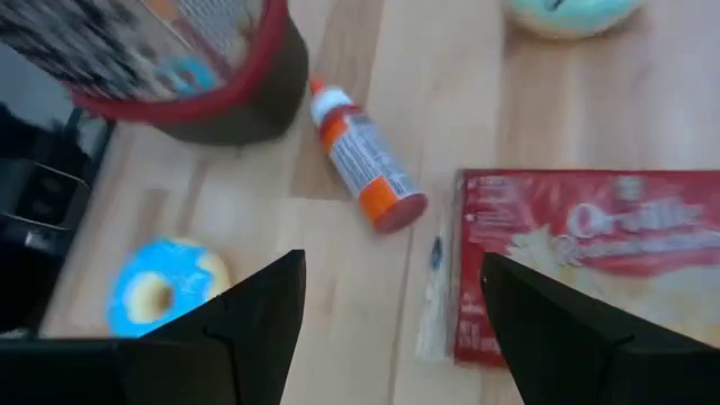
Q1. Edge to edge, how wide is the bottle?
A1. 32mm

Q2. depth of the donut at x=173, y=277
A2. 229mm

